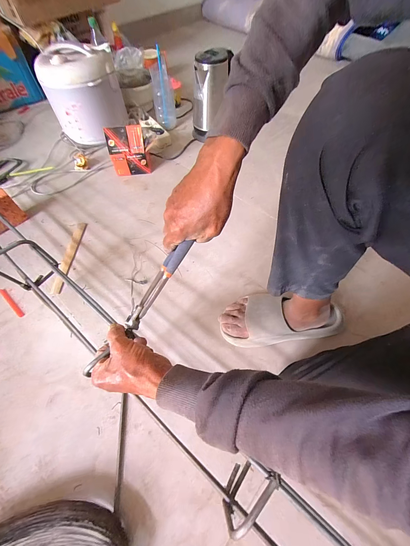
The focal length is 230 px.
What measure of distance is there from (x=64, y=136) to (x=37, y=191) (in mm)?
290

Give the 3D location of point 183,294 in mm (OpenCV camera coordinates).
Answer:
(-54, 54, 570)

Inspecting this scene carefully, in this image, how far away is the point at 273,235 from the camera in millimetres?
690

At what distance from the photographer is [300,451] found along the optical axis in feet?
0.587

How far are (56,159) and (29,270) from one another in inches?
19.42

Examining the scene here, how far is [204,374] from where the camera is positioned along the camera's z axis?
273 mm

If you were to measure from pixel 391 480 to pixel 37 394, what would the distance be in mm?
572

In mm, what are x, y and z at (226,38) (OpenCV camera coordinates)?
(153, -1702, 1639)

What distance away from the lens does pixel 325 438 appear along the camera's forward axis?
0.177 meters

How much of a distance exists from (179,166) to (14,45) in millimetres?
869

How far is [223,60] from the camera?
718 millimetres

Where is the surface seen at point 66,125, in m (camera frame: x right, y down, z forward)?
(-0.503, -0.539, 0.822)

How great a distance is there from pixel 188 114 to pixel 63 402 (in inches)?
45.49

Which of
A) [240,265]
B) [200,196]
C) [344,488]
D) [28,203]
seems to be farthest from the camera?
[28,203]

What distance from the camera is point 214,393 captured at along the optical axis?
226 millimetres

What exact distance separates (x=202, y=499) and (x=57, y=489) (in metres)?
0.248

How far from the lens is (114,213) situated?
2.374 feet

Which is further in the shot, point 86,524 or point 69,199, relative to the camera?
point 69,199

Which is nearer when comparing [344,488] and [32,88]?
[344,488]

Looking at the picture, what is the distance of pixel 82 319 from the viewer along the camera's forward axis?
542 mm

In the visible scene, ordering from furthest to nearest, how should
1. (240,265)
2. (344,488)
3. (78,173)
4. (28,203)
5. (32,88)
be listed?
(32,88), (78,173), (28,203), (240,265), (344,488)

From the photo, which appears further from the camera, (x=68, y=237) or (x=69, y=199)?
(x=69, y=199)

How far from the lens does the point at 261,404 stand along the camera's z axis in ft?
0.693
